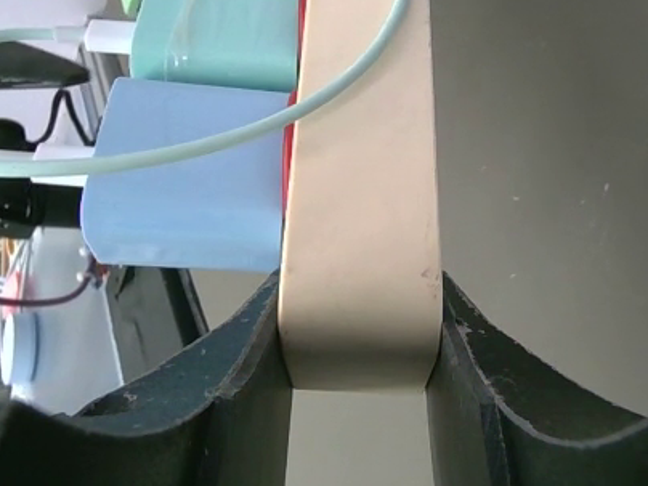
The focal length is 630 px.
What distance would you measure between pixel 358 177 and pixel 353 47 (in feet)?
0.11

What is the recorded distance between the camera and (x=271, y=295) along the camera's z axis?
0.13 meters

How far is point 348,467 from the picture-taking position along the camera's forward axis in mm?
289

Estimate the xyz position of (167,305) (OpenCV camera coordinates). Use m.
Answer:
(-0.117, 0.046, 0.489)

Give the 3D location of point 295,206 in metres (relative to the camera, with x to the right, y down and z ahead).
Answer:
(-0.005, -0.007, 0.121)

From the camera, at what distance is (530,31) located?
0.675ft

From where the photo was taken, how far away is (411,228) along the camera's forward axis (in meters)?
0.12

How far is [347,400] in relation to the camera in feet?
0.96

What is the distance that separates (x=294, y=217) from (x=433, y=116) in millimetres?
36

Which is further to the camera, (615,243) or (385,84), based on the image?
(615,243)

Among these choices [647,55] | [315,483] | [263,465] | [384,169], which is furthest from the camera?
[315,483]

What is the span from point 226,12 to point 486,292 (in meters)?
0.13

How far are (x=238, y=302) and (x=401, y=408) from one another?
6.40 inches

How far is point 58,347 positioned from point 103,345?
0.667 ft

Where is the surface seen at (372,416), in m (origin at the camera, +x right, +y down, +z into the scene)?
(0.021, 0.074, 0.275)

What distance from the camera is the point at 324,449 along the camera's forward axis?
0.31 m

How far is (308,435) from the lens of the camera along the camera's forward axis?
1.048ft

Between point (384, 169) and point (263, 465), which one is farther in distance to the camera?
point (384, 169)

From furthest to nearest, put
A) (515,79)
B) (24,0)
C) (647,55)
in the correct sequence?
(24,0) > (515,79) > (647,55)

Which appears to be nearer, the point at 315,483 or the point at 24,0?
the point at 315,483

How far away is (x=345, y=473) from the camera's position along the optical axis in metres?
0.29

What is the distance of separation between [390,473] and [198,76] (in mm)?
183

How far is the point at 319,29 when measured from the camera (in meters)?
0.14
